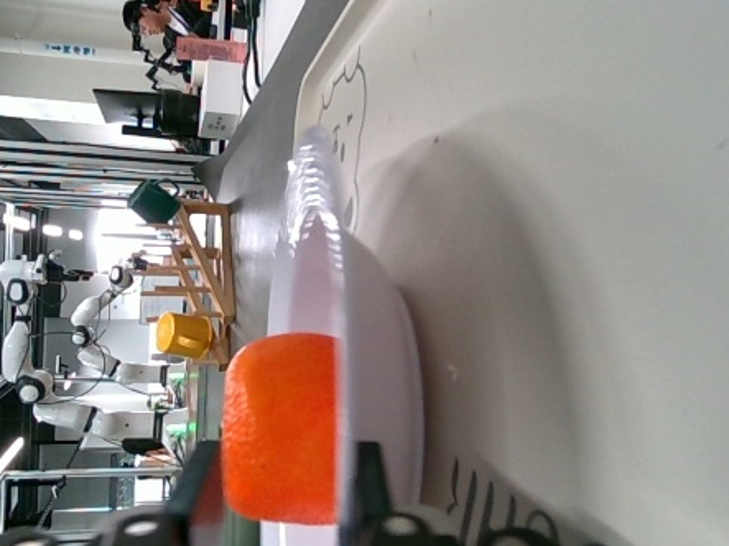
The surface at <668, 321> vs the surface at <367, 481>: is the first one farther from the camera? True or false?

false

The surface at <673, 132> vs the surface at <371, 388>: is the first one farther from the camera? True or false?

false

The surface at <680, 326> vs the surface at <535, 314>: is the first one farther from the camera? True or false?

false

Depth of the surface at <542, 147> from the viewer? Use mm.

155

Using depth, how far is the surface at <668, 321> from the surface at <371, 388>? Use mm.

86

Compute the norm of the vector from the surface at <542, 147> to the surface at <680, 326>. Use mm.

59

